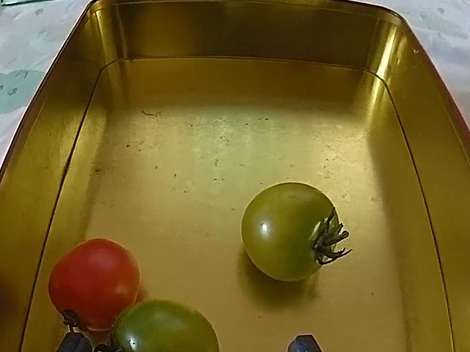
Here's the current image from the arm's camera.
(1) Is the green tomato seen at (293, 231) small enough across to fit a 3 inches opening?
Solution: Yes
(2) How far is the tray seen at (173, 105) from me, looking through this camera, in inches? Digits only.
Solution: 8.3
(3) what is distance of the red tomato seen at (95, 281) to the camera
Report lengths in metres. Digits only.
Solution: 0.134
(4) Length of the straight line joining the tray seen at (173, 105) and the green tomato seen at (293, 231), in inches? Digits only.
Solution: 4.3
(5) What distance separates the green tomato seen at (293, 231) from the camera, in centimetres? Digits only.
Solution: 13.6
